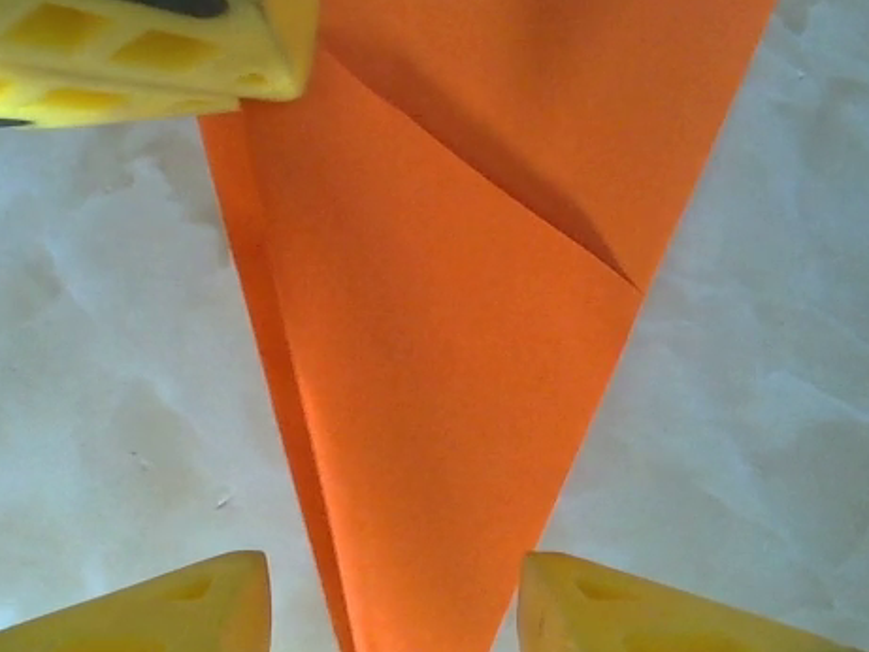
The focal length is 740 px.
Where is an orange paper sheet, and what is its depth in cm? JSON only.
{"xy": [453, 221], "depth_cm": 13.4}
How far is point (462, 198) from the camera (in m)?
0.135
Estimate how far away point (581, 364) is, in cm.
14.0
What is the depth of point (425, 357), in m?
0.132
